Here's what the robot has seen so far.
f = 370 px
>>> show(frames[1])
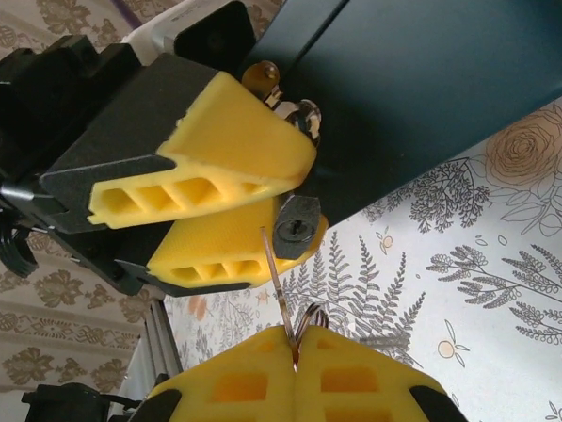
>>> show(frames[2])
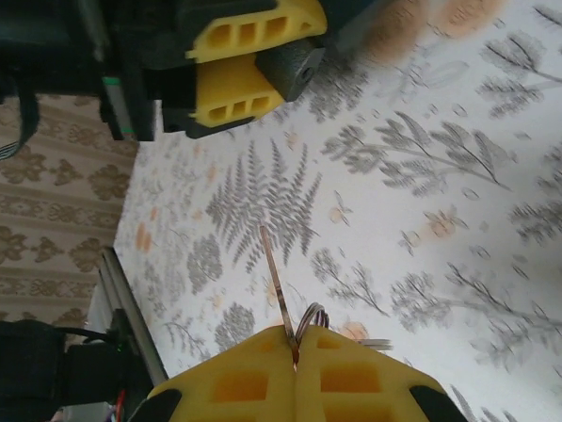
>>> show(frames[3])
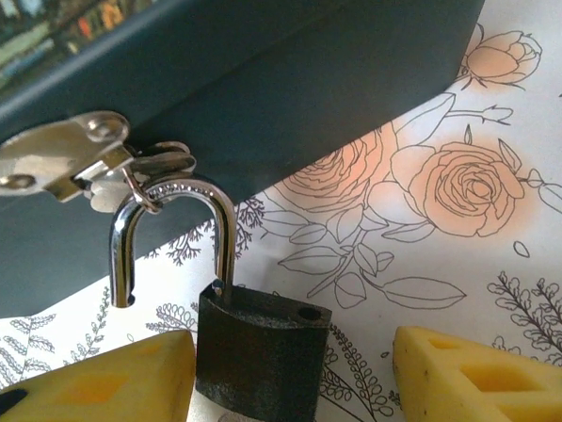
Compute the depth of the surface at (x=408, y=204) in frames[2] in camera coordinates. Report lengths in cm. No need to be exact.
Estimated at 17 centimetres.

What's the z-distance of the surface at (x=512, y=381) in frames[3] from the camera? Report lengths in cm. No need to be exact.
7 centimetres, roughly.

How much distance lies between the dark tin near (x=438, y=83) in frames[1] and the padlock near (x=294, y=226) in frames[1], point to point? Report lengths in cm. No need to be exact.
About 6 centimetres, straight-line.

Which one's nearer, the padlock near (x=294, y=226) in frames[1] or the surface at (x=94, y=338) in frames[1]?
The padlock near (x=294, y=226) in frames[1] is in front.

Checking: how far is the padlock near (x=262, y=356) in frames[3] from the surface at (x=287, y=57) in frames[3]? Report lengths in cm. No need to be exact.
I get 6 centimetres.

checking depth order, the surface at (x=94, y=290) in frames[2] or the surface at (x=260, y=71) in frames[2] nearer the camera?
The surface at (x=260, y=71) in frames[2], it seems.

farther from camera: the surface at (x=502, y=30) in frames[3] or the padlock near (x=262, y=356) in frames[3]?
The surface at (x=502, y=30) in frames[3] is farther.

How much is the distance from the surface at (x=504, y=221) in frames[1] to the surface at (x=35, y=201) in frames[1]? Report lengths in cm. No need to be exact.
The distance is about 19 centimetres.

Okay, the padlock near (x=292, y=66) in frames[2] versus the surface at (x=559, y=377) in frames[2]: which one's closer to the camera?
Going with the surface at (x=559, y=377) in frames[2].

